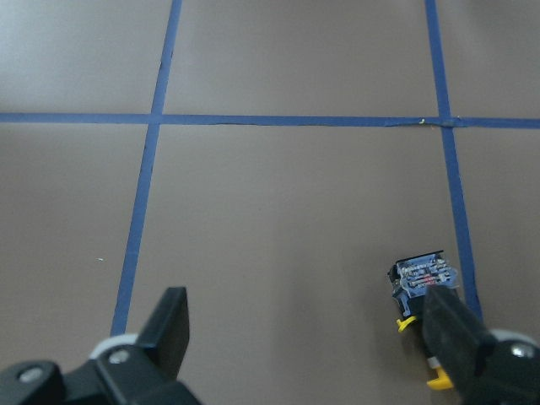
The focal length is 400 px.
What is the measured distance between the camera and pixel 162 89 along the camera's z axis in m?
0.346

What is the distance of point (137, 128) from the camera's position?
0.331 meters

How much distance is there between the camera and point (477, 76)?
34.3 cm

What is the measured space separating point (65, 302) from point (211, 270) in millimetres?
103

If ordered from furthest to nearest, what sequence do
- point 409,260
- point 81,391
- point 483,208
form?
1. point 483,208
2. point 409,260
3. point 81,391

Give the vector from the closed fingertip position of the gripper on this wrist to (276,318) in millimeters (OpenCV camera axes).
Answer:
(-12, 41, 108)

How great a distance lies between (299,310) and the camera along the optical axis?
0.882 feet

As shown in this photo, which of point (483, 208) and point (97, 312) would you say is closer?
point (97, 312)

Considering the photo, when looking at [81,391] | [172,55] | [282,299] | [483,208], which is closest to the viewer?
[81,391]

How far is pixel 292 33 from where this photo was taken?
36.7cm

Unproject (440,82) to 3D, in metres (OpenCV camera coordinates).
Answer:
(0.142, -0.103, 0.341)

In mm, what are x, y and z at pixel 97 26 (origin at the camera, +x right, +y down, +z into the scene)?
(-172, -167, 377)

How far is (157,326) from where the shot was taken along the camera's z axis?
11.7 cm

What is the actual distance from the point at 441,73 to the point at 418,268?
0.189 metres

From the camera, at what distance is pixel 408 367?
0.829 feet

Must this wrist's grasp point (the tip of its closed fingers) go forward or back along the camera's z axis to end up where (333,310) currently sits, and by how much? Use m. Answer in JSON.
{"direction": "forward", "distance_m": 0.109}

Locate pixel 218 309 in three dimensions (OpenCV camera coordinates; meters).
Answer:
(-0.040, 0.074, 0.270)

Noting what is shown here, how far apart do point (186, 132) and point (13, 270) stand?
163mm

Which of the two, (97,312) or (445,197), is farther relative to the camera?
(445,197)

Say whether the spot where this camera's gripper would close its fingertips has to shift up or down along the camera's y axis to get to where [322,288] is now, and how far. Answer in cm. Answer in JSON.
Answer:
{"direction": "down", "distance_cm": 2.3}

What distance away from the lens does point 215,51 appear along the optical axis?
0.361 meters

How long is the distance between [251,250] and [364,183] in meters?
0.101

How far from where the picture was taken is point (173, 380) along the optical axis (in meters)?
0.084

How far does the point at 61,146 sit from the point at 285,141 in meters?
0.185

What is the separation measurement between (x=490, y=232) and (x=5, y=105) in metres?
0.411

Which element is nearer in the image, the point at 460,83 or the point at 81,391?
the point at 81,391

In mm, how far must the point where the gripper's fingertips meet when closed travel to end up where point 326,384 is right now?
121
